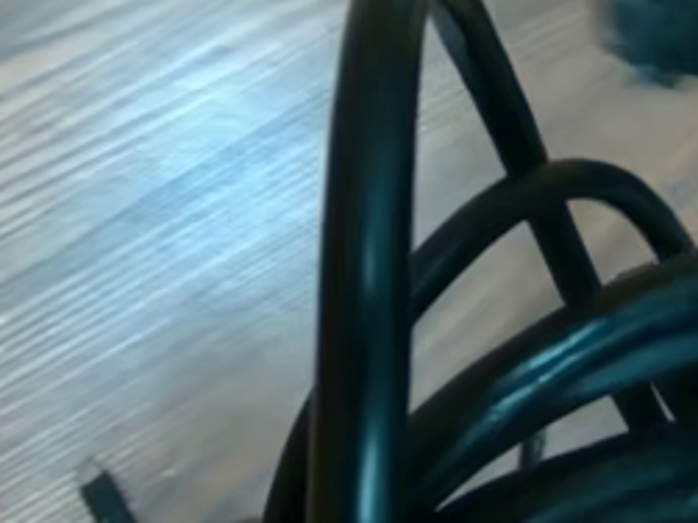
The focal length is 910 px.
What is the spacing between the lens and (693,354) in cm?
9.6

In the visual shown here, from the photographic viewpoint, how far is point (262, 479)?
323 millimetres

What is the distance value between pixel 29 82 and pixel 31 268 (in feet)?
0.221

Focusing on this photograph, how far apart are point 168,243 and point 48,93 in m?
0.069

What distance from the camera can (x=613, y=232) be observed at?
351 mm

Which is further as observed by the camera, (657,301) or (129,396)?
(129,396)

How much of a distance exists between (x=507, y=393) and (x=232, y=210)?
9.84 inches

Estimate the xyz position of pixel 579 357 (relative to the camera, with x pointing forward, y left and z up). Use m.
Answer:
(0.091, -0.023, -0.010)

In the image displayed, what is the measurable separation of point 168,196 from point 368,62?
0.853ft

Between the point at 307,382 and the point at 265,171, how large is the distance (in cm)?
7.9

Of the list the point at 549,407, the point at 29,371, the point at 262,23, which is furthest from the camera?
the point at 262,23

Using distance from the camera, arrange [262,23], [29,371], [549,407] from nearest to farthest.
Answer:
[549,407], [29,371], [262,23]

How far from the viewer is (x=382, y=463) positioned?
6.8cm

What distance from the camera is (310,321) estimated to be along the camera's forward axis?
1.086 feet

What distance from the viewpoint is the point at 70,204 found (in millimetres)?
322

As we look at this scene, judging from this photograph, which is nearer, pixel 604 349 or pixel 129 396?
pixel 604 349

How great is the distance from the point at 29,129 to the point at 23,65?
0.023 metres

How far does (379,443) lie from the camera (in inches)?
2.68

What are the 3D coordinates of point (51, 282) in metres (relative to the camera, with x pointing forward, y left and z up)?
(0.319, 0.106, -0.007)

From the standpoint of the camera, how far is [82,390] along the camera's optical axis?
0.317m

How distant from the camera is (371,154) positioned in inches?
2.83

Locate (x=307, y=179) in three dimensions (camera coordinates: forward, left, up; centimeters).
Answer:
(33.5, 1.6, 3.0)

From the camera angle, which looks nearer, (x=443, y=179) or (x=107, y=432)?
(x=107, y=432)
